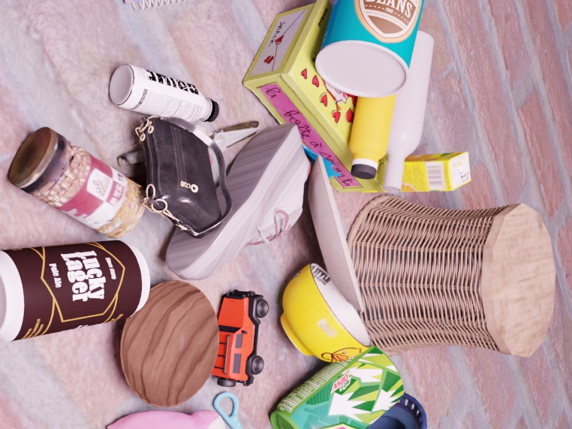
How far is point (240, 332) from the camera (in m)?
0.699
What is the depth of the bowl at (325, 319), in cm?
79.5
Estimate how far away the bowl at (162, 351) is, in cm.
66.7
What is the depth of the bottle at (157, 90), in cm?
67.5
